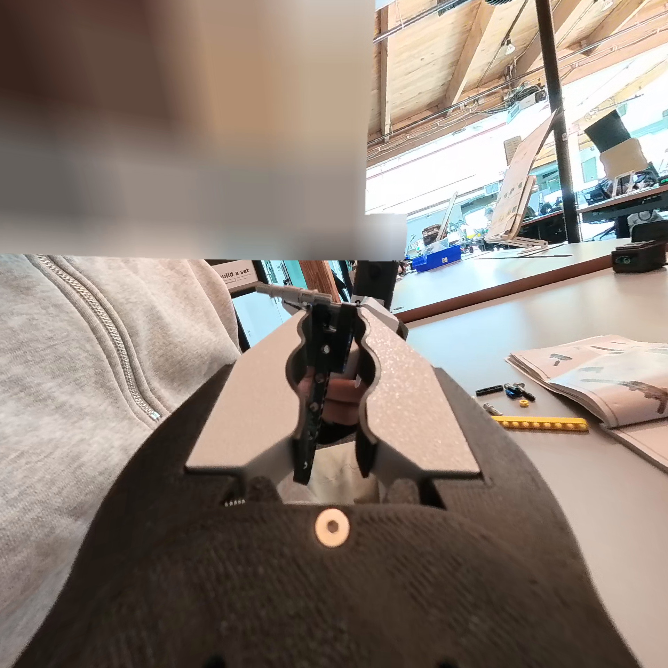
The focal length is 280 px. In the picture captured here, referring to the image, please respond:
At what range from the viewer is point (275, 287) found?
13.4 cm

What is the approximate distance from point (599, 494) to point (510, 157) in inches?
198.32

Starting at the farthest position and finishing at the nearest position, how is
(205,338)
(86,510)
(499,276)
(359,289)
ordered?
(499,276)
(359,289)
(205,338)
(86,510)

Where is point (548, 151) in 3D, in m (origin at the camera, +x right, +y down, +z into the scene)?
(3.736, -3.178, 4.881)

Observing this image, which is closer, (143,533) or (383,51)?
(143,533)

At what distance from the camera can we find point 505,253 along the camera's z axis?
1.469 meters

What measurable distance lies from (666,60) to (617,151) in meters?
4.587

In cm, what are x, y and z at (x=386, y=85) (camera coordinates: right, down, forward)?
(73.4, -346.4, 390.5)

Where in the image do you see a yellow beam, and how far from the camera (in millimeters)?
[542,421], 254 millimeters

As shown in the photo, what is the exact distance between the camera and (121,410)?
0.557ft

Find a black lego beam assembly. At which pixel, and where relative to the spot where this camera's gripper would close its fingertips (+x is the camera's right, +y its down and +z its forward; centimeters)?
(320,365), offset (-0.7, 3.1, -0.1)

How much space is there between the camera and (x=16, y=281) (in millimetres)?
148

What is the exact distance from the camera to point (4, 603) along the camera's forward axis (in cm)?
10.3

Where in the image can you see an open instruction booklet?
(596,376)

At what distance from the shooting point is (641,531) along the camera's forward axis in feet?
0.519

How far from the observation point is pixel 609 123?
201.9 cm

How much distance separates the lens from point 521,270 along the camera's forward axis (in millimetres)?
865

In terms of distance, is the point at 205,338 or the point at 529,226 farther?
the point at 529,226

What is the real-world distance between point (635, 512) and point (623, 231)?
3.616m

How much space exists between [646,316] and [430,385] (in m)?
0.515
